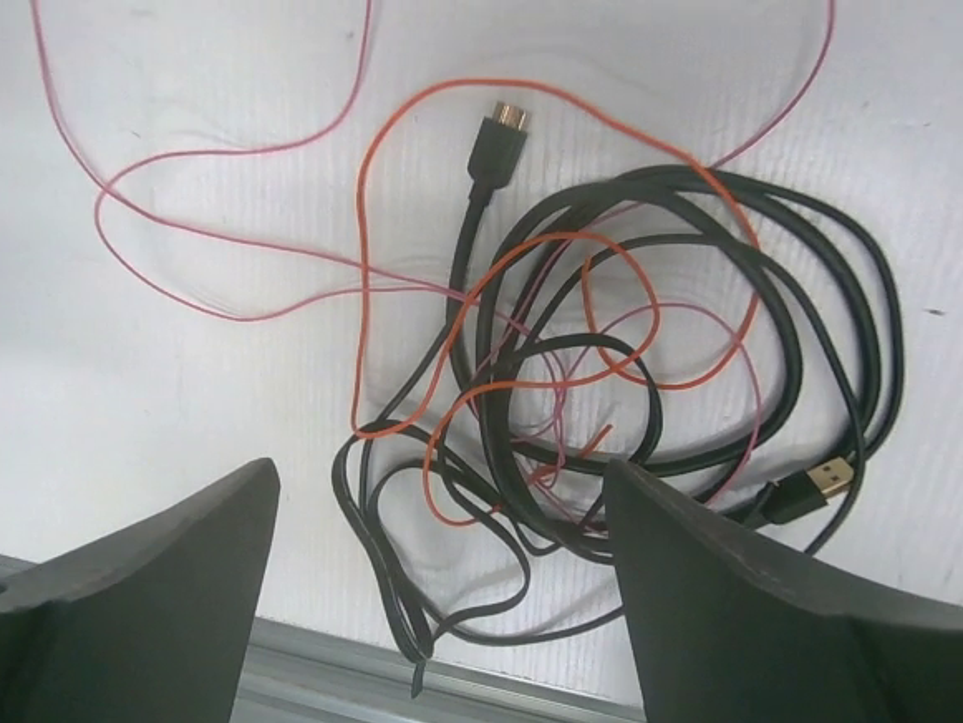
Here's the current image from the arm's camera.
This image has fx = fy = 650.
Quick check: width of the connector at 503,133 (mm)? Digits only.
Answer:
16
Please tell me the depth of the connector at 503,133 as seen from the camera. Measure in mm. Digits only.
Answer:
221
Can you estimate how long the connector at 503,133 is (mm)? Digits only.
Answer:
32
